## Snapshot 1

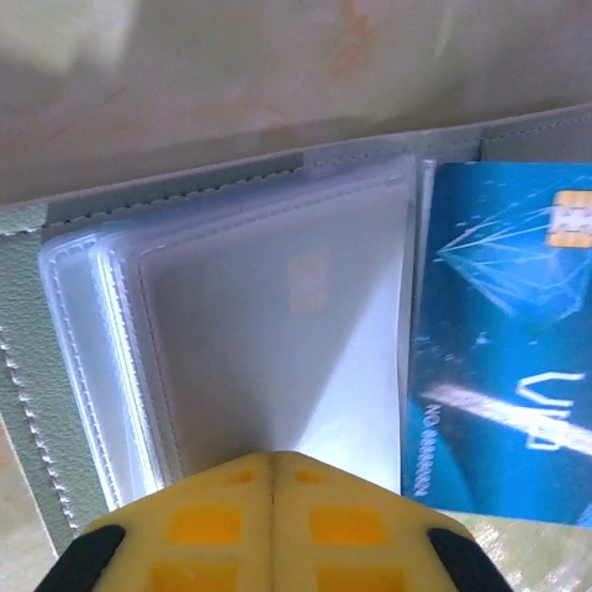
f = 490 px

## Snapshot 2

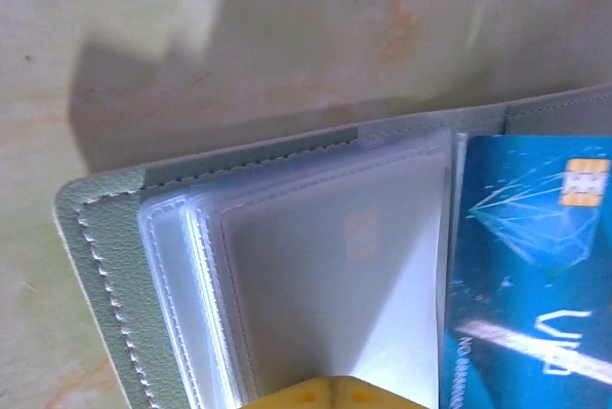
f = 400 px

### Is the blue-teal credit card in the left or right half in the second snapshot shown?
Right

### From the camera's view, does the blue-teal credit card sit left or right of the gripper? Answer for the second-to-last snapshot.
Right

